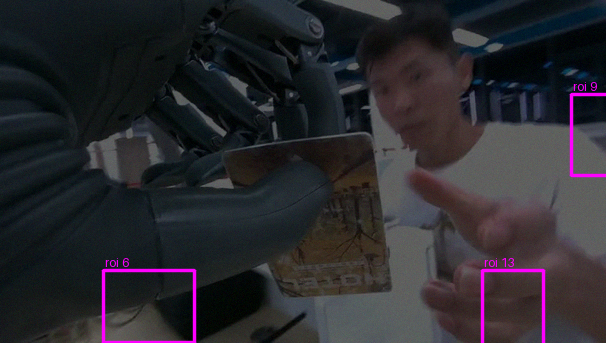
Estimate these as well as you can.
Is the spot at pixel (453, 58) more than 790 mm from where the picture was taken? No.
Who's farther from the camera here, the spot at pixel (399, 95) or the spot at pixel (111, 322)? That would be the spot at pixel (111, 322).
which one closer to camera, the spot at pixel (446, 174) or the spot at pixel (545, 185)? The spot at pixel (545, 185).
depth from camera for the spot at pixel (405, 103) Somewhere near 515 mm.
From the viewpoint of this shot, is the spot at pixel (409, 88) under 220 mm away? No.
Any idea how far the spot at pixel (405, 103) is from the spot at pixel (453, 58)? I get 110 mm.
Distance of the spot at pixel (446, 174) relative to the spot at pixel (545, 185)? Roughly 151 mm in a straight line.
